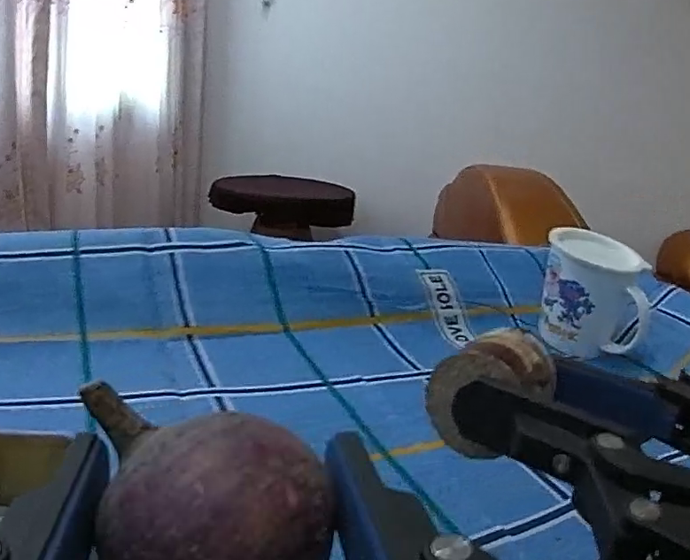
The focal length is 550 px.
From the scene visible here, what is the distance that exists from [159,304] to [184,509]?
0.336 m

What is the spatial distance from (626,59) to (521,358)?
2.820m

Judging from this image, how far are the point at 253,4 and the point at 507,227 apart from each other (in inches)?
69.66

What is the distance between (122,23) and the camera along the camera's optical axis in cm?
175.1

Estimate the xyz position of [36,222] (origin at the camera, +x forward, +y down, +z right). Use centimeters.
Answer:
(139.9, -18.1, -89.3)

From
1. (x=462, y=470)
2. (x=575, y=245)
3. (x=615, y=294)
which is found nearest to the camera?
(x=462, y=470)

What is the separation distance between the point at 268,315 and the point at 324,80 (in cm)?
228.3

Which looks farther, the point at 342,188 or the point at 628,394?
the point at 342,188

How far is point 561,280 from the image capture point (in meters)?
0.469

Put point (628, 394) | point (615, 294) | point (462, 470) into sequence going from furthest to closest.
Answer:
point (615, 294) → point (462, 470) → point (628, 394)

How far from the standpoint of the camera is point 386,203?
8.565 ft

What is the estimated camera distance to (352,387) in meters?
0.363

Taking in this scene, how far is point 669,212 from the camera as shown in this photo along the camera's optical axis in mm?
2490

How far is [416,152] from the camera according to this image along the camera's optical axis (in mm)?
2543

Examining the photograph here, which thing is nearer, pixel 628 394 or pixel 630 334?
pixel 628 394

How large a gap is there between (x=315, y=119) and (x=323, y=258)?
220.8 cm

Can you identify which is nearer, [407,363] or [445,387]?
[445,387]

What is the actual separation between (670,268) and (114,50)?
2.657 m

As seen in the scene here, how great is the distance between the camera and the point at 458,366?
6.16 inches

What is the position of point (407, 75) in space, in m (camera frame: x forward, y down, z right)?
(2.451, -0.963, 0.329)

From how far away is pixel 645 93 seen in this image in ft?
7.713

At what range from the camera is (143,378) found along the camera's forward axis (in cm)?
32.8

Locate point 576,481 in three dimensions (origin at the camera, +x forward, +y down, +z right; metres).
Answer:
(0.115, 0.046, 0.058)
